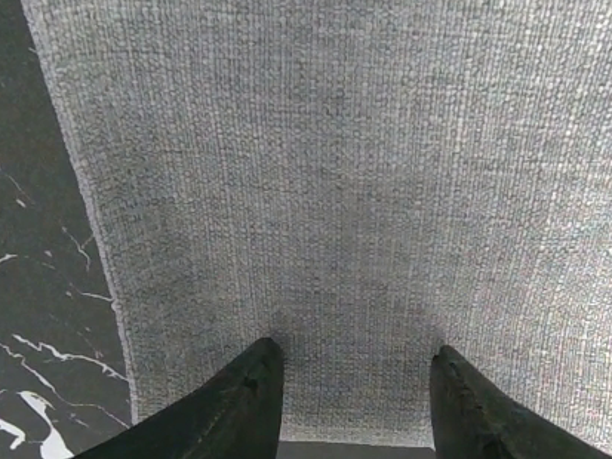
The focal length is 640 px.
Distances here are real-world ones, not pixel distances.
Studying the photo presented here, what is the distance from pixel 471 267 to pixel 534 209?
0.059 ft

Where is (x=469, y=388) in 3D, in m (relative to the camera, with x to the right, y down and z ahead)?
(0.028, 0.027, 0.106)

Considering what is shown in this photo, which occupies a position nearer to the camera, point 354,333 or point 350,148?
point 350,148

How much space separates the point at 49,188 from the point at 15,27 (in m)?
0.032

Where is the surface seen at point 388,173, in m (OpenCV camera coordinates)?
(0.016, -0.010, 0.122)

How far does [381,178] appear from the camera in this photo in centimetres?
12.2

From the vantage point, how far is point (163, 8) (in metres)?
0.109

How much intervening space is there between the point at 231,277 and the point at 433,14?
67mm

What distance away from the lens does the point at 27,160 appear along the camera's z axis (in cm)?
12.9

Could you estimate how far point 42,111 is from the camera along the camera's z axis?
0.123 m

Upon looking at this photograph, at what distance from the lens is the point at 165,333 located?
151mm

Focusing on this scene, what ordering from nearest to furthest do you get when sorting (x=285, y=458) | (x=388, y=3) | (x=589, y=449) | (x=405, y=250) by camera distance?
(x=589, y=449)
(x=388, y=3)
(x=405, y=250)
(x=285, y=458)

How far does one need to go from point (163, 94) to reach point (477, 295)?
0.247 ft

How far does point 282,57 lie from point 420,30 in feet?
0.077

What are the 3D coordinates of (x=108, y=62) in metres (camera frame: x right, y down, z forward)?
(-0.033, -0.028, 0.115)

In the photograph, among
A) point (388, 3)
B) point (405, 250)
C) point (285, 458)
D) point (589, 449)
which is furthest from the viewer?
point (285, 458)

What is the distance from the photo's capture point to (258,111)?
0.117m

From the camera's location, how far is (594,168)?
0.117m

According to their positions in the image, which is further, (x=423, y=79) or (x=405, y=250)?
(x=405, y=250)

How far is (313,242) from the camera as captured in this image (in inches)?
5.19

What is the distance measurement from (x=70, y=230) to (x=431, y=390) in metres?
0.086

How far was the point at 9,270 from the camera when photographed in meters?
0.146

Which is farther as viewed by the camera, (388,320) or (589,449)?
(388,320)
